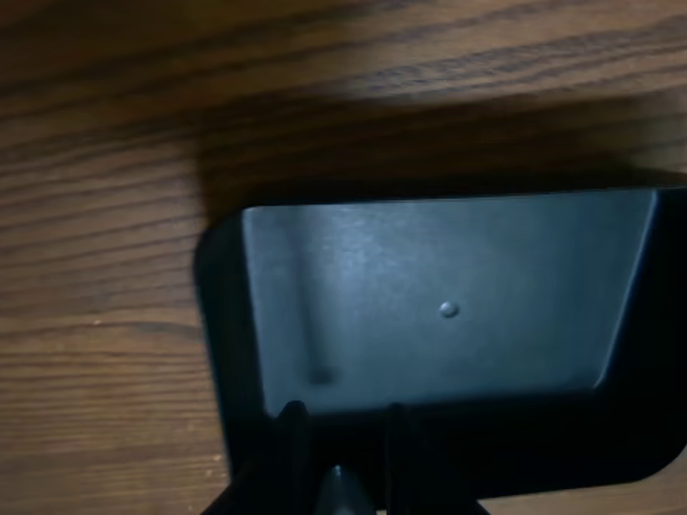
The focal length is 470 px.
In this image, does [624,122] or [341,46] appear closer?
[341,46]

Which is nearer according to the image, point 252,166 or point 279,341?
point 252,166

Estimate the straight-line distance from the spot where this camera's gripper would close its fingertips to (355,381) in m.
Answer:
0.108

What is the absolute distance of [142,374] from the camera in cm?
19.4

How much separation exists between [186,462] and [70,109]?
0.160m

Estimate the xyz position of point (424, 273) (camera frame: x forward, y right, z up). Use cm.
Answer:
(18.4, 3.2, -0.7)

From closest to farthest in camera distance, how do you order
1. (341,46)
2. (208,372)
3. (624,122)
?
(341,46) → (624,122) → (208,372)

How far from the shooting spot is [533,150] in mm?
169

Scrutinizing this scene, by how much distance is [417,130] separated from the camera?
0.161m

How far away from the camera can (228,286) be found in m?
0.161

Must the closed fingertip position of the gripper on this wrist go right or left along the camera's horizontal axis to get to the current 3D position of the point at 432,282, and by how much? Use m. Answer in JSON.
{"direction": "right", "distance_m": 0.035}

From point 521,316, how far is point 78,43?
190 millimetres

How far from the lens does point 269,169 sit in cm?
16.2

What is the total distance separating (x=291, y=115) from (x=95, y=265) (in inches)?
3.61

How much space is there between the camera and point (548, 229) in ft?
0.599

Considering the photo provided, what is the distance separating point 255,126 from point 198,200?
0.111ft

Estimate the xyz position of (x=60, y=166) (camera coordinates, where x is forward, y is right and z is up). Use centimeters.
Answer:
(15.5, -9.5, 3.0)

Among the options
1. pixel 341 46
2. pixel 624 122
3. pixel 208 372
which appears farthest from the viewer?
pixel 208 372

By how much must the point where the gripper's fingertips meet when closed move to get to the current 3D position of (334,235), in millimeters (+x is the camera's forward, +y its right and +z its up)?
(76, -4, 44)

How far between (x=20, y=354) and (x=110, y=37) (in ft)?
0.418

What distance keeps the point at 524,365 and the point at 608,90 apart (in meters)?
0.118

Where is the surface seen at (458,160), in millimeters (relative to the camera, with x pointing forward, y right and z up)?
(167, 42, 35)

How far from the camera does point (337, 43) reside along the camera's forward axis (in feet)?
0.484

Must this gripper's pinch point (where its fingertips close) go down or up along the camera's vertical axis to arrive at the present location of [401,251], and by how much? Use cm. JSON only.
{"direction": "up", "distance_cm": 3.9}

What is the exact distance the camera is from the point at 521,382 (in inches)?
8.36

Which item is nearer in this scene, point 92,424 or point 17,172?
point 17,172

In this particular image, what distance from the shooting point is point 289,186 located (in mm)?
165
